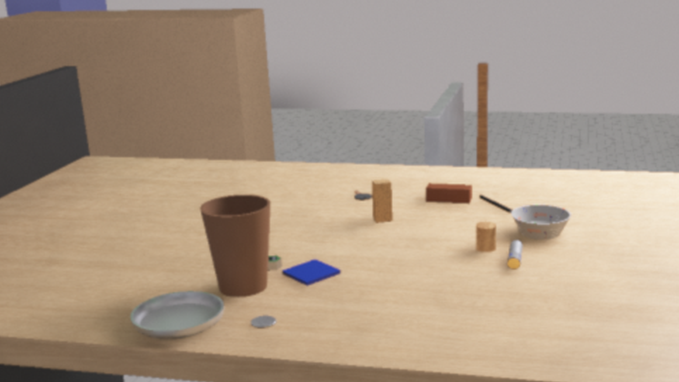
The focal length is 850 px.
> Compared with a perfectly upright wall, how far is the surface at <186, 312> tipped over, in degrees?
90°
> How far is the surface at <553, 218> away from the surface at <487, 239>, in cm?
11.7 centimetres
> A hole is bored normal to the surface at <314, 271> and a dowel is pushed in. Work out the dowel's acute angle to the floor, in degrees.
88°
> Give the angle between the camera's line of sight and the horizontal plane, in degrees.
18°
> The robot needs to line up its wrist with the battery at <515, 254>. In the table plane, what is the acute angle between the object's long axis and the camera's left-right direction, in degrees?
76°
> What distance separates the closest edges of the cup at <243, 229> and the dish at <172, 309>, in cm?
2.4 centimetres
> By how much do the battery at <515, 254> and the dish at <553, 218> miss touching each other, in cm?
3.7 centimetres
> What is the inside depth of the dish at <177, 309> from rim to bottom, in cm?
1.0 centimetres
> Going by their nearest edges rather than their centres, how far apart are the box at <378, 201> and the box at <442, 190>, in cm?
7.4 centimetres
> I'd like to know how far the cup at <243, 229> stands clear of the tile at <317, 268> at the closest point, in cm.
2.3 centimetres
